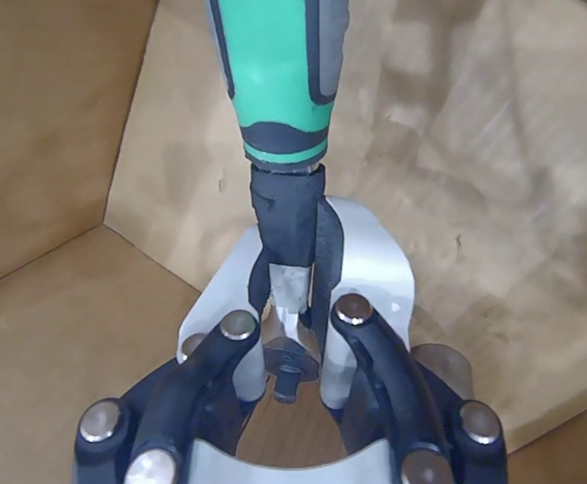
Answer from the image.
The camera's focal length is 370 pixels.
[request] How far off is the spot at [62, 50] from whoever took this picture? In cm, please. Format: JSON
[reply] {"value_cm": 14.4}
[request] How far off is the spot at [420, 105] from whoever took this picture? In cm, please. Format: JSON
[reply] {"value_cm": 15.7}
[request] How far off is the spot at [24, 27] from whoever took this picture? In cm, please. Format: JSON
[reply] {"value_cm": 12.4}
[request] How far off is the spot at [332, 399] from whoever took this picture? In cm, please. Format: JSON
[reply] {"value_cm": 9.6}
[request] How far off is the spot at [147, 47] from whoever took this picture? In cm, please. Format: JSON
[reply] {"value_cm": 18.5}
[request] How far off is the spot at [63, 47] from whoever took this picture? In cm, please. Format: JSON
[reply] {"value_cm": 14.4}
